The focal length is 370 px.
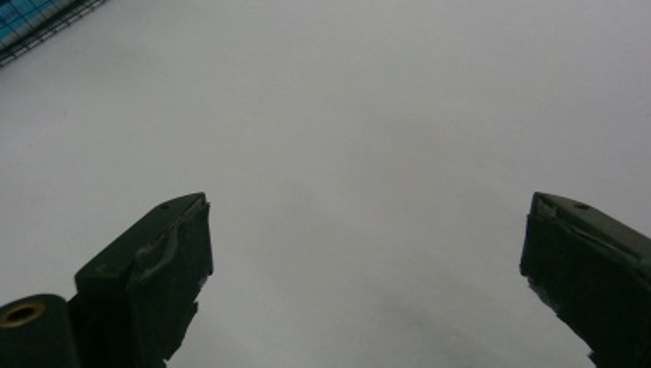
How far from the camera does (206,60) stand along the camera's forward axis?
0.28 meters

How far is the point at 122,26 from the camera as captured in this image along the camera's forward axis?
1.063 ft

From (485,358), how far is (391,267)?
0.168 ft

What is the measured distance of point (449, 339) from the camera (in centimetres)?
14.8

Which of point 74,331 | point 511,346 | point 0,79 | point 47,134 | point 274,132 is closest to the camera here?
point 74,331

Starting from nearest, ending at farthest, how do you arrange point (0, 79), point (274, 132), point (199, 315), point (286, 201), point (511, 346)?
point (511, 346) < point (199, 315) < point (286, 201) < point (274, 132) < point (0, 79)

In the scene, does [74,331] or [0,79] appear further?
[0,79]

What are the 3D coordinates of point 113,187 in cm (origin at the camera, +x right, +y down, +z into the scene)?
(-12.6, 0.2, 22.3)

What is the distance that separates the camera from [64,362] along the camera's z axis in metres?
0.05

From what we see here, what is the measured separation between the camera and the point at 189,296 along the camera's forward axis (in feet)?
0.26

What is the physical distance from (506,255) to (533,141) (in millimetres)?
69

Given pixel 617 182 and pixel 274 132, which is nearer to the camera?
pixel 617 182

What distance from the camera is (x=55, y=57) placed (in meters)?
0.31

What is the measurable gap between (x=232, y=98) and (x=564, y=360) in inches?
8.92

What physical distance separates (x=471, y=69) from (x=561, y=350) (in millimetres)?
162

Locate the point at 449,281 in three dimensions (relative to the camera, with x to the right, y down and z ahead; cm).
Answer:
(5.4, 4.3, 16.0)

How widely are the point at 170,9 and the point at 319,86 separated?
17.9 cm

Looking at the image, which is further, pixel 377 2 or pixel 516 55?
pixel 377 2

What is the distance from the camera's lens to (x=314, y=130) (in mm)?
221

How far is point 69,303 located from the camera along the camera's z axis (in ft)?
0.21

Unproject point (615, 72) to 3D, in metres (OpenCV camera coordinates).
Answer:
(0.167, -0.064, 0.209)

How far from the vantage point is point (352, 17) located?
0.913ft

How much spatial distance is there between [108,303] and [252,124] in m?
0.18
